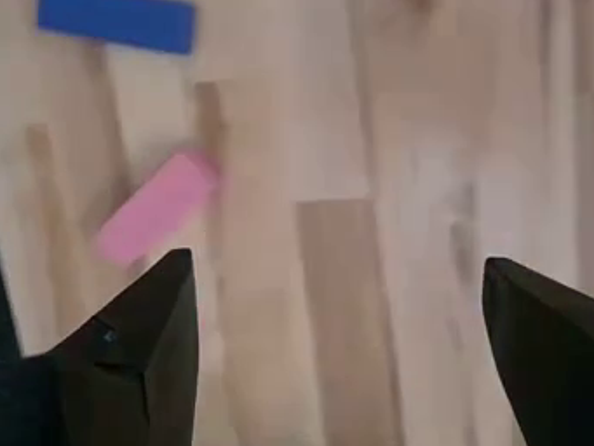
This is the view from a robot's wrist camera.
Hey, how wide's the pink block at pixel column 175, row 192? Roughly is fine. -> 3 centimeters.
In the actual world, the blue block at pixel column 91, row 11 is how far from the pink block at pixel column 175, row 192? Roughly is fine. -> 9 centimeters.
